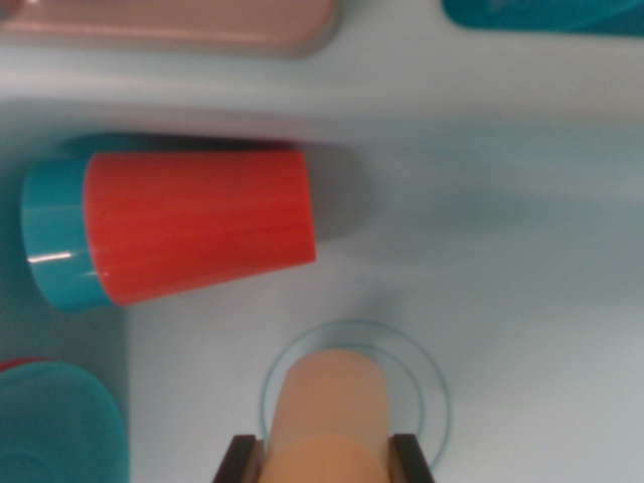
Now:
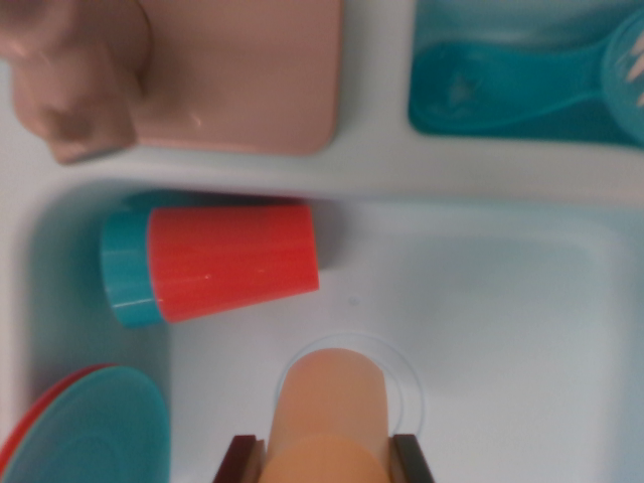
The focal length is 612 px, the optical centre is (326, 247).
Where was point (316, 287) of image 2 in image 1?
[312, 259]
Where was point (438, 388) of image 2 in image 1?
[469, 391]
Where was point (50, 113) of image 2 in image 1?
out of view
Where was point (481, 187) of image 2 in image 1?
[548, 104]
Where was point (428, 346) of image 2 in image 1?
[456, 337]
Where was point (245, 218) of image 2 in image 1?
[217, 167]
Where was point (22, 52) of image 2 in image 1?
out of view
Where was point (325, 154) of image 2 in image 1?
[323, 56]
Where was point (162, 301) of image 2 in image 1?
[106, 275]
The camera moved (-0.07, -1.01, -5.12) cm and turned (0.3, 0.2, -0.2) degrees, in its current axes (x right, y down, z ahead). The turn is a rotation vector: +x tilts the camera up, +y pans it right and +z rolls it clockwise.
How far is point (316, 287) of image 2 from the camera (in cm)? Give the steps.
In image 1: (312, 259)
Lens distortion: small
Without the rotation = (312, 259) rotated by (-0.3, -0.2, 0.2) degrees = (310, 262)
Parallax in y = 262 − 287 = -25 px
Pixels from centre = 262 − 247 = 15 px
Depth = (focal length × move down − pixels from centre × move ahead) ÷ parallax = (612 × (-1.01) − 15 × (-5.12)) ÷ (-25) = (-618.12 − (-76.8)) ÷ (-25) = -541.32 ÷ (-25) = 21.7 cm
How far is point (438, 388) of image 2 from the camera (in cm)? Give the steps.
In image 1: (469, 391)
Lens distortion: small
Without the rotation = (469, 391) rotated by (-0.3, -0.2, 0.2) degrees = (466, 395)
Parallax in x = 466 − 438 = 28 px
Pixels from centre = 466 − 326 = 140 px
Depth = (focal length × move right − pixels from centre × move ahead) ÷ parallax = (612 × (-0.07) − 140 × (-5.12)) ÷ 28 = (-42.84 − (-716.8)) ÷ 28 = 673.96 ÷ 28 = 24.1 cm
